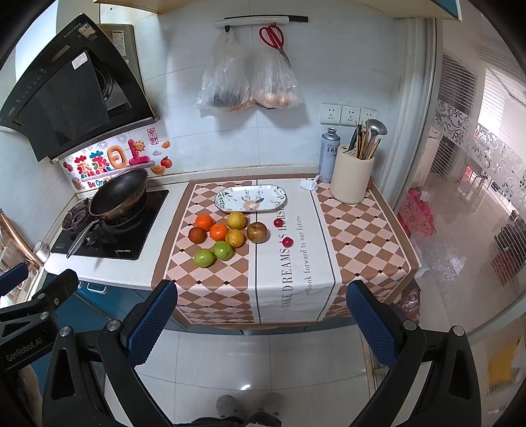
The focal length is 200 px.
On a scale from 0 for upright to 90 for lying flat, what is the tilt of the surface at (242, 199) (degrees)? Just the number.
89
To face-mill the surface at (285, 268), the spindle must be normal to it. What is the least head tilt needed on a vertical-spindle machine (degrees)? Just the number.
0
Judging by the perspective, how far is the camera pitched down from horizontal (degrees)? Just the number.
43
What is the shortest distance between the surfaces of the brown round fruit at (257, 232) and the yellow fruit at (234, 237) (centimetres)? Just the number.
1.1
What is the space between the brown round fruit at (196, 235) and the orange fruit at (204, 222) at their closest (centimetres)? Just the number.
1.6
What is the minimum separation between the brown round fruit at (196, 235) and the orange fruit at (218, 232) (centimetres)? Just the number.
2.4
